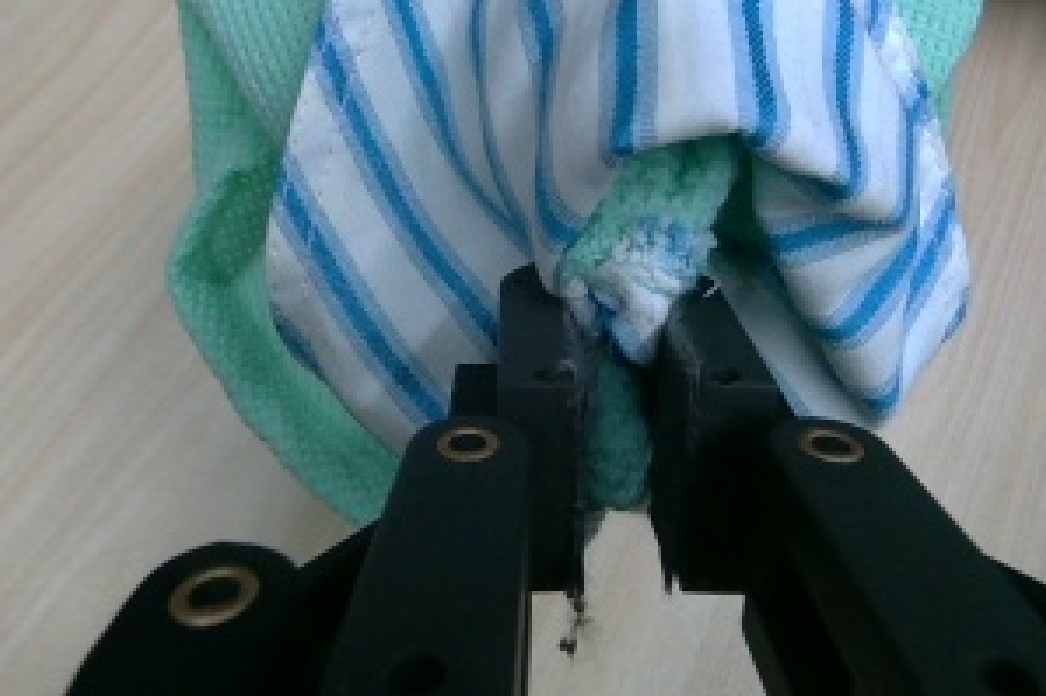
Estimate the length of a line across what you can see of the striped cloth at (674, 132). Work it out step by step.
Real span ≈ 7.9 cm
Endpoints: (286, 158), (935, 116)
Span in the image = √((935 − 286)² + (158 − 116)²) = 650 px
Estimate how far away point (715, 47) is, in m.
0.075
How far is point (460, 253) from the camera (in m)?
0.101
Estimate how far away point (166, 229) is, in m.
0.233
